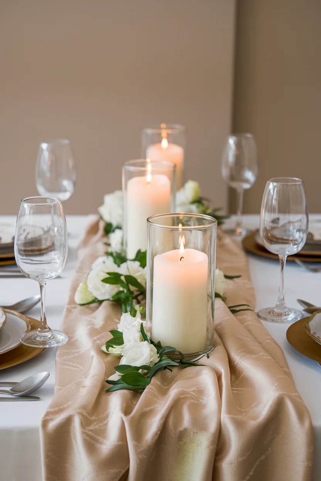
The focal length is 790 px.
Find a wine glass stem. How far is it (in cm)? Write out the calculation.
Position in the image: (281, 288)
Edges: (280, 312), (283, 255)
Span in the image = √((283 - 280)² + (312 - 255)²) = 57 px
Real span ≈ 9.3 cm
Distance from the camera = focal length × real span / span in the image = 790 × 9.3 / 57 = 128.9 cm
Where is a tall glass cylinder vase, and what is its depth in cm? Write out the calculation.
Position in the image: (181, 281)
Edges: (179, 213), (185, 358)
Span in the image = √((185 - 179)² + (358 - 213)²) = 145 px
Real span ≈ 19.8 cm
Distance from the camera = focal length × real span / span in the image = 790 × 19.8 / 145 = 107.9 cm
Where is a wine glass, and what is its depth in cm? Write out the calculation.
Position in the image: (42, 256)
Edges: (40, 198), (43, 347)
Span in the image = √((43 - 40)² + (347 - 198)²) = 149 px
Real span ≈ 21.0 cm
Distance from the camera = focal length × real span / span in the image = 790 × 21.0 / 149 = 111.3 cm
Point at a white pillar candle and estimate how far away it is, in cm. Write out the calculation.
Position in the image: (180, 300)
Edges: (179, 249), (181, 351)
Span in the image = √((181 - 179)² + (351 - 249)²) = 102 px
Real span ≈ 14.0 cm
Distance from the camera = focal length × real span / span in the image = 790 × 14.0 / 102 = 108.4 cm
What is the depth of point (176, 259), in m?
1.091
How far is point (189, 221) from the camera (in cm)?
114.1
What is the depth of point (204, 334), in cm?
110.1
